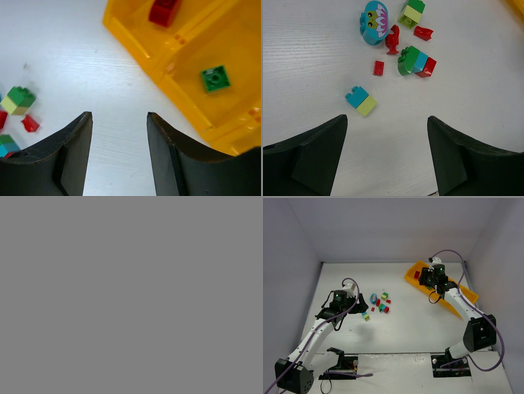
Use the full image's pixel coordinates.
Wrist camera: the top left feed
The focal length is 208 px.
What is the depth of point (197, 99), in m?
0.31
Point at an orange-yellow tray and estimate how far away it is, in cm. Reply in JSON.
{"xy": [126, 19], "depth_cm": 34.7}
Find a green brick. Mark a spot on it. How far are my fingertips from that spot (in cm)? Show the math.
Where the fingertips would meet: at (118, 116), depth ≈ 14.9 cm
Green brick: at (215, 78), depth ≈ 28.9 cm
Forward = object depth - fingertip depth = 28.9 - 14.9 = 14.0 cm
Right of the fingertips ≈ 13.5 cm
Down from the fingertips ≈ -3.3 cm
Straight-line distance = sqrt(forward^2 + right^2 + down^2) = sqrt(14.0^2 + 13.5^2 + (-3.3)^2) = 19.7 cm
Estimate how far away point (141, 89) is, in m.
0.33
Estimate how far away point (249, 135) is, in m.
0.28
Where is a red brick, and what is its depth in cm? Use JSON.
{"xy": [165, 3], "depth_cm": 29.8}
